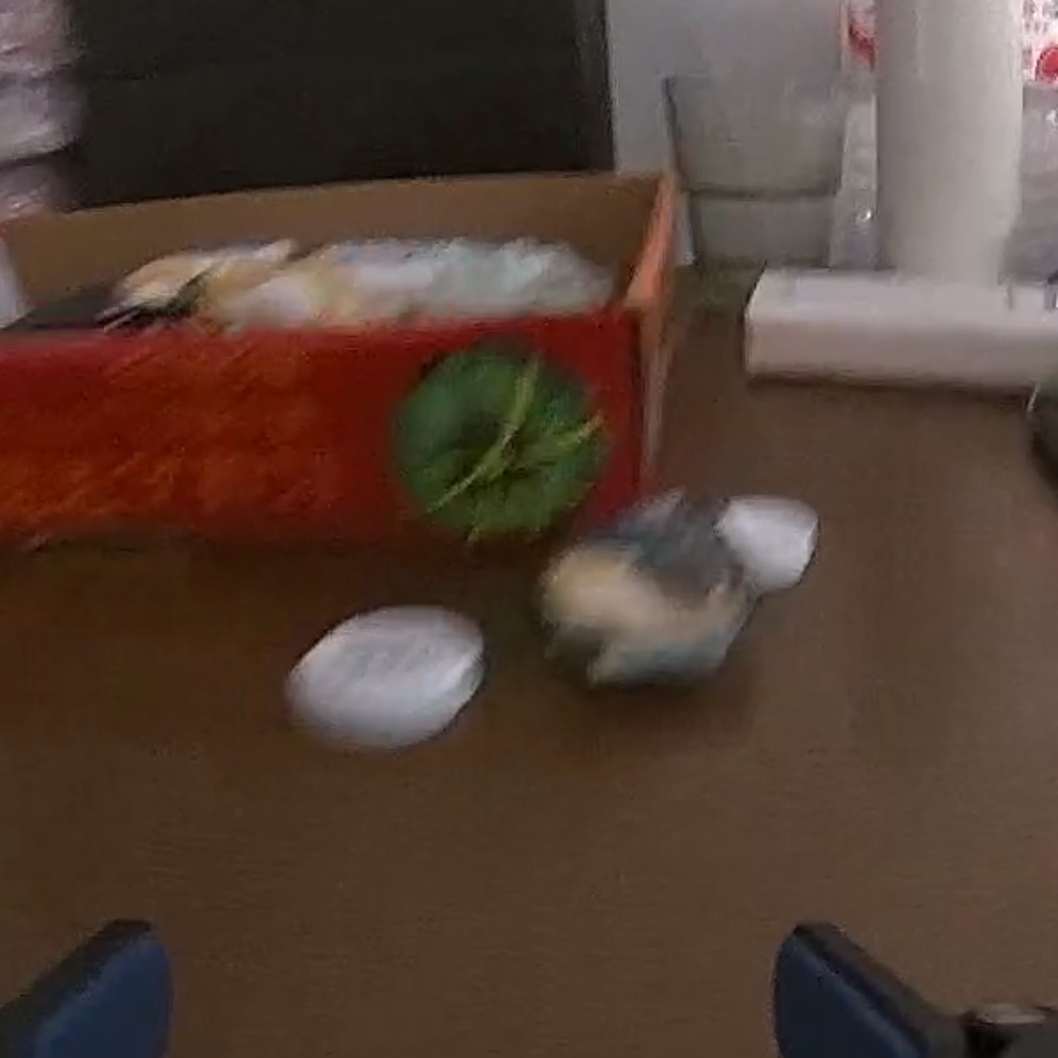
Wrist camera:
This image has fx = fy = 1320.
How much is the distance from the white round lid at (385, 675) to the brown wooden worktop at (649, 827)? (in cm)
7.3 cm
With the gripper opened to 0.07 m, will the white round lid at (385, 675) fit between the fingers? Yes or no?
yes
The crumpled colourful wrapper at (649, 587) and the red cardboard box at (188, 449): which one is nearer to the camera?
the crumpled colourful wrapper
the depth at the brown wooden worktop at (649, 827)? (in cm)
25.9 cm
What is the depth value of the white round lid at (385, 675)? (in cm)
29.7 cm
